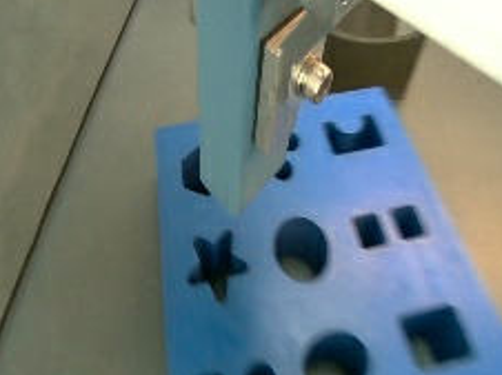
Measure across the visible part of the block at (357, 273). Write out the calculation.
Actual span ≈ 22.8 cm
Opposite edges: (162, 283), (471, 268)
Span in the image = √((471 − 162)² + (283 − 268)²) = 309 px
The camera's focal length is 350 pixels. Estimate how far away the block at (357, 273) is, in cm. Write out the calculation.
Distance = focal length × actual span ÷ span in the image = 350 × 22.8 ÷ 309 = 25.8 cm
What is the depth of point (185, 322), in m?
0.243
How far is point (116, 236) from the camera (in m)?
0.335
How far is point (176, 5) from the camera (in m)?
0.516
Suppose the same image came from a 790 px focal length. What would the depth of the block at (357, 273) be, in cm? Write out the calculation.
Distance = focal length × actual span ÷ span in the image = 790 × 22.8 ÷ 309 = 58.3 cm
